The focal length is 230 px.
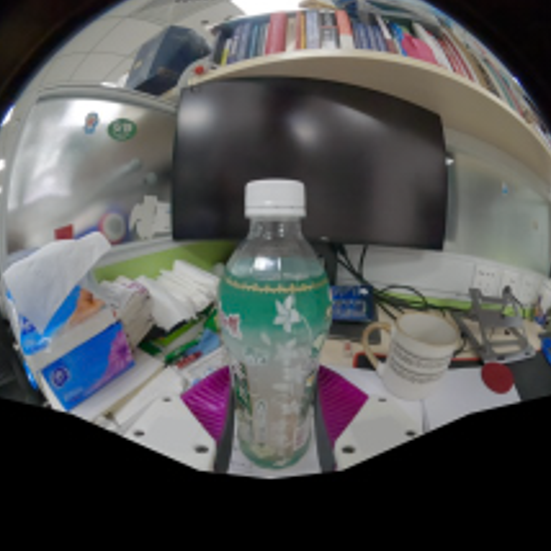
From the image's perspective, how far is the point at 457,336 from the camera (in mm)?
188

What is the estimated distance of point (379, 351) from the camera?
1.059ft

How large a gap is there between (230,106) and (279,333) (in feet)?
1.343

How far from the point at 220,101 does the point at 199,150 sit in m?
0.107

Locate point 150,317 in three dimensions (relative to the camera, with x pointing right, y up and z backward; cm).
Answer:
(-17.2, -5.9, -27.4)

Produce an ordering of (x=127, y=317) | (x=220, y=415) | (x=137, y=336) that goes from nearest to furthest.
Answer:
(x=220, y=415) < (x=127, y=317) < (x=137, y=336)

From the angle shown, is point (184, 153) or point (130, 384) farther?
point (184, 153)

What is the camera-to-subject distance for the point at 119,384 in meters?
0.193

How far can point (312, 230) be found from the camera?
1.278 feet

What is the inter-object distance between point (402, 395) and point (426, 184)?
0.381 metres

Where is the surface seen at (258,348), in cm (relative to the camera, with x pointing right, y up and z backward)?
(-0.7, -3.0, -9.0)

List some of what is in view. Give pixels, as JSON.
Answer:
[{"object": "counter", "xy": [459, 400]}]

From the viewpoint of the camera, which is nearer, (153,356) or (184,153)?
(153,356)

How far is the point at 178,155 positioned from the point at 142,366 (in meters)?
0.353

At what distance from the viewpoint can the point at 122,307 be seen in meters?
0.219

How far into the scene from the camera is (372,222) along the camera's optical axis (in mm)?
379

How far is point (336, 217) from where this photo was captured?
38.0 centimetres

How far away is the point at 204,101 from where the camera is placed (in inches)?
12.23
